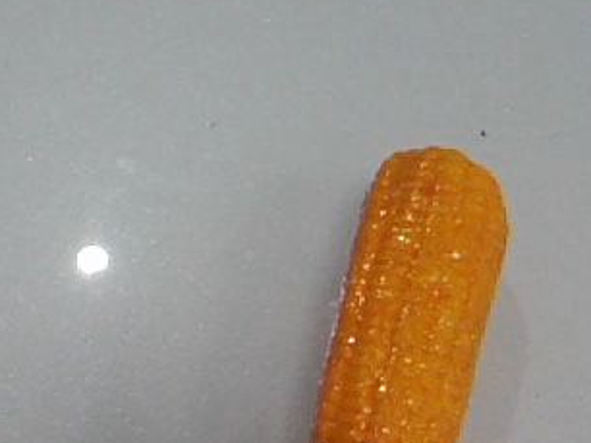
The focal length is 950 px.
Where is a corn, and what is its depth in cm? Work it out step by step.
Position in the image: (429, 244)
Endpoints: (332, 346), (471, 380)
Size in pixels = √((471 − 332)² + (380 − 346)²) = 143 px
Physical size ≈ 4.0 cm
Distance from the camera = focal length × physical size ÷ size in pixels = 950 × 4.0 ÷ 143 = 26.6 cm
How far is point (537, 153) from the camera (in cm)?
34.2
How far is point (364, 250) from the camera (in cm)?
28.4
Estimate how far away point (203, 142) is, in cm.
35.5
